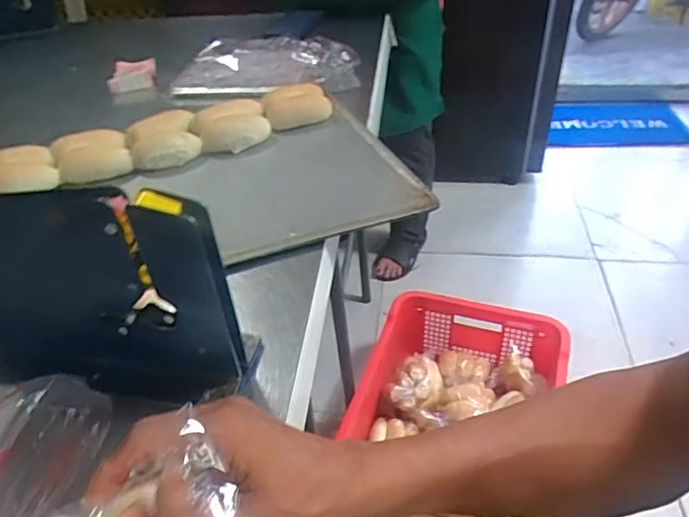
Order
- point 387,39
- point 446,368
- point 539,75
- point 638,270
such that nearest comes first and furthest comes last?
1. point 387,39
2. point 446,368
3. point 638,270
4. point 539,75

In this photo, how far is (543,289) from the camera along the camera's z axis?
1.583m

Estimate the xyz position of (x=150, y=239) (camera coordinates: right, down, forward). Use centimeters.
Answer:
(-11.4, -1.1, 32.1)

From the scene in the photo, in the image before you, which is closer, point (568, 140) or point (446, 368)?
point (446, 368)

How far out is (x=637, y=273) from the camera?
153.1 centimetres

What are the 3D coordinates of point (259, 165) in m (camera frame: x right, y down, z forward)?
(-0.103, -0.112, 0.662)

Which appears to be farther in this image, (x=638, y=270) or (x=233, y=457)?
(x=638, y=270)

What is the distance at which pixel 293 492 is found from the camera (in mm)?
279

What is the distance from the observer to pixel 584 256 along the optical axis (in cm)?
155.9

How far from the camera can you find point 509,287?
159.1 cm

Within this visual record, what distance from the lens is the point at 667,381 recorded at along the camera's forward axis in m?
0.347

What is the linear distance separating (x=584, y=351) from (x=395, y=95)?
721mm

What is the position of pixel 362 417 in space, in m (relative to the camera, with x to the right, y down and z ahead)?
(0.035, 0.313, 1.090)

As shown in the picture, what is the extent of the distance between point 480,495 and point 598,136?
1.956m

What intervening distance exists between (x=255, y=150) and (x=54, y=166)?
0.223 m

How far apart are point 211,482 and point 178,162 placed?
45.9cm

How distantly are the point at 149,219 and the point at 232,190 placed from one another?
0.364m

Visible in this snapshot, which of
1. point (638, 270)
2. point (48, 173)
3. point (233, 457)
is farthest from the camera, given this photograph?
point (638, 270)

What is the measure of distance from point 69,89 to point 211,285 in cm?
77.9

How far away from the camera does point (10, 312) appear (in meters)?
0.393

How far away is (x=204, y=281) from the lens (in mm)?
337

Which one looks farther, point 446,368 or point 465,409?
point 446,368

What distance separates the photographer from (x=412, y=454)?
0.322m
